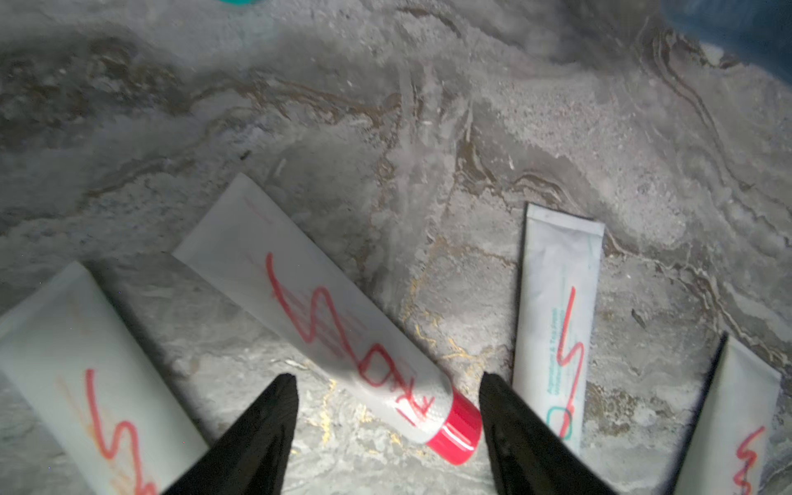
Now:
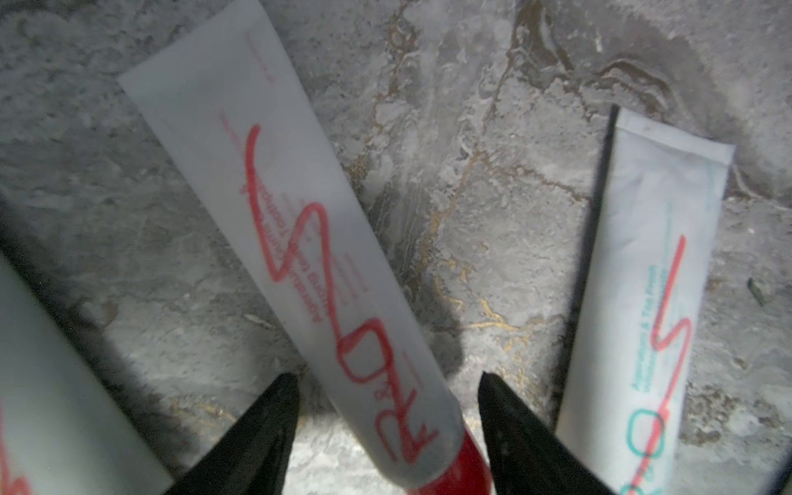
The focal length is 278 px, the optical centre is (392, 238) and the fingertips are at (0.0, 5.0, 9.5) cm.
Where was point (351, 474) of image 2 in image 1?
[363, 475]
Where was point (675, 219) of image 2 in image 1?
[567, 276]
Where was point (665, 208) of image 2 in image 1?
[560, 269]
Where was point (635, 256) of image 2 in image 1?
[543, 303]
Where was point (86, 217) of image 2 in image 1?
[181, 301]
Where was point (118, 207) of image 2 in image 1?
[203, 292]
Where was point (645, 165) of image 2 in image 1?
[546, 241]
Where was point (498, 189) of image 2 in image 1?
[454, 261]
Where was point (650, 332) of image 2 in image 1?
[556, 353]
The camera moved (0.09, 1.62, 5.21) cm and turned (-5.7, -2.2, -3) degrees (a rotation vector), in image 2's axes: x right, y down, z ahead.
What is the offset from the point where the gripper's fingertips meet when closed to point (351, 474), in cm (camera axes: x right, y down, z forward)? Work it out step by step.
Match in image 1: (363, 475)
Lens distortion: small, but non-square pixels can throw off triangulation
Depth by eye ≈ 10.7 cm
Right of the camera ≈ -1.6 cm
Down from the camera ≈ 8.5 cm
From the fingertips = (right, down, depth) - fingertips = (-1.6, 8.5, 10.7) - (0.0, 5.0, 9.5) = (-1.6, 3.5, 1.2) cm
Between the fingers? no
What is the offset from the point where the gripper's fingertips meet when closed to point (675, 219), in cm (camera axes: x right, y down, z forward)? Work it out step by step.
Match in image 1: (567, 276)
Lens distortion: small
Without the rotation = (567, 276) rotated by (5.7, 2.2, 3) degrees = (579, 258)
Disparity in x = 579 - 675 = -96 px
Pixels from centre = 579 - 392 = 187 px
Depth = (focal length × move right - pixels from centre × move ahead) / disparity = (278 × 0.09 - 187 × 5.21) / (-96) = (25.02 - 974.27) / (-96) = -949.25 / (-96) = 9.9 cm
Right of the camera = (x - centre x) × depth / focal length = (675 - 392) × 9.9 / 278 = 10.1 cm
Down from the camera = (y - centre y) × depth / focal length = (219 - 238) × 9.9 / 278 = -0.7 cm
From the fingertips = (right, down, depth) - fingertips = (10.1, -0.7, 9.9) - (0.0, 5.0, 9.5) = (10.1, -5.7, 0.4) cm
Between the fingers? no
